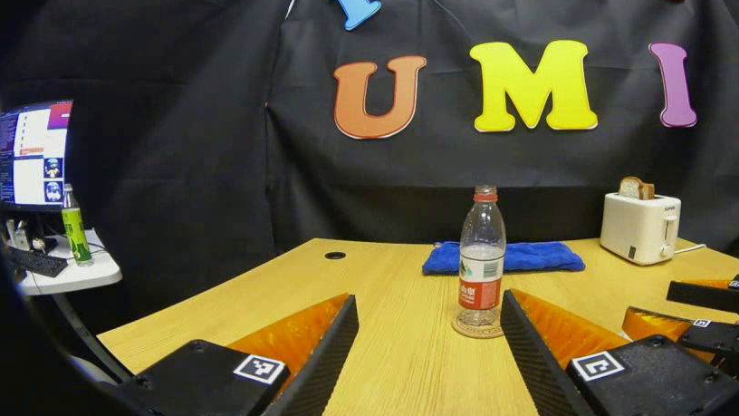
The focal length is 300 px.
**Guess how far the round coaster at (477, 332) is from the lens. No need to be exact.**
0.32 meters

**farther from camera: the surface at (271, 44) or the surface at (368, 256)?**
the surface at (271, 44)

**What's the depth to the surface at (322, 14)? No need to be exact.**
0.85 meters

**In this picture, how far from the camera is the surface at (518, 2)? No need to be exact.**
0.56 meters

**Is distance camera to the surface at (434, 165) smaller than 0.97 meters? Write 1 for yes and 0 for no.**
1

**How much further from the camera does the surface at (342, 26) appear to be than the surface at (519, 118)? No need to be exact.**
0.19 meters

